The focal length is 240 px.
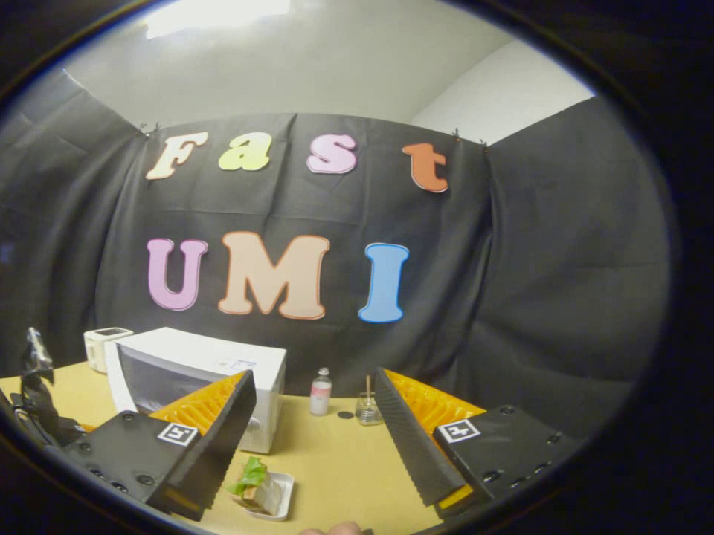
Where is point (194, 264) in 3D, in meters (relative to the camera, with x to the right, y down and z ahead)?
(-0.588, -0.017, 0.728)

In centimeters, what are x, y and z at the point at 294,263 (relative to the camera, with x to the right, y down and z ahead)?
(-21.4, -1.6, 79.7)

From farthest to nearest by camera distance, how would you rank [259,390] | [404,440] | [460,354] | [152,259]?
[460,354]
[152,259]
[259,390]
[404,440]

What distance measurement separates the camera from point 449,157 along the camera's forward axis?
3.109ft

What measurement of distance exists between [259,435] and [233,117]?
1.445m

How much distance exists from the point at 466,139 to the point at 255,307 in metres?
1.386

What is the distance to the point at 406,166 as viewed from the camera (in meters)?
0.918

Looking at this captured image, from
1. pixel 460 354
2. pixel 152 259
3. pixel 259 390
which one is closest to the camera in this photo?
pixel 259 390

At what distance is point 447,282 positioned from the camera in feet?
2.824

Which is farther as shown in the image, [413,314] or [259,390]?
[413,314]

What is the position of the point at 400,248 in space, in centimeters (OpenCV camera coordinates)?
(16.2, -7.9, 86.9)

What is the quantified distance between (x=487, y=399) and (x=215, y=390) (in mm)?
952

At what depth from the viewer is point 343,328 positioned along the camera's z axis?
80.6cm

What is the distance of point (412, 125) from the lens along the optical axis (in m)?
0.967

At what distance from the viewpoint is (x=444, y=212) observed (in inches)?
36.13

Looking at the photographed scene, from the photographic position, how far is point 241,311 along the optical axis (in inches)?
29.33

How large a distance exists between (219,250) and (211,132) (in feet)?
2.400

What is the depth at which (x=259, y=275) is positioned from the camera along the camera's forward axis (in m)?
0.772

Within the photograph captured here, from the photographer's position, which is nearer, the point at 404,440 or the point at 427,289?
the point at 404,440

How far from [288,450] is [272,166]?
3.623ft

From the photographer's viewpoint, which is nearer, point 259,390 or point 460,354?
point 259,390

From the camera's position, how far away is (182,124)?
82.9cm

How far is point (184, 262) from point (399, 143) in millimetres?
1068
